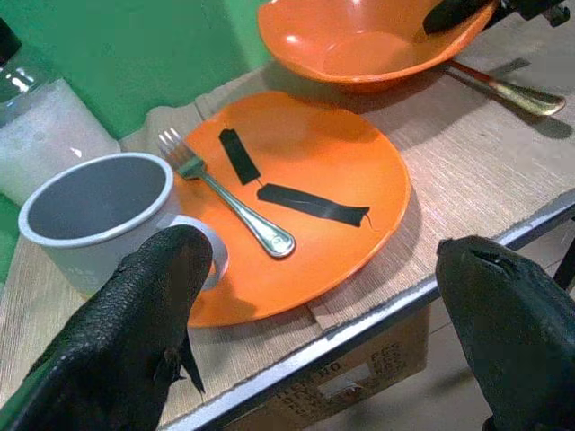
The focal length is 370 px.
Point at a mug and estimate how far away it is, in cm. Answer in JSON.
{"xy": [91, 215], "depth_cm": 23.0}
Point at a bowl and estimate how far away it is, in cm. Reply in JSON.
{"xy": [360, 45], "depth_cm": 38.5}
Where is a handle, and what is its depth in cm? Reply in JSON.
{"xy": [276, 240], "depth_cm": 25.4}
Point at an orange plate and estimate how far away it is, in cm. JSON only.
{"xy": [318, 148], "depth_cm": 30.2}
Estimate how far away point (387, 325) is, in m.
0.21
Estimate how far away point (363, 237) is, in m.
0.23
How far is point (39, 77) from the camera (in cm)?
30.3
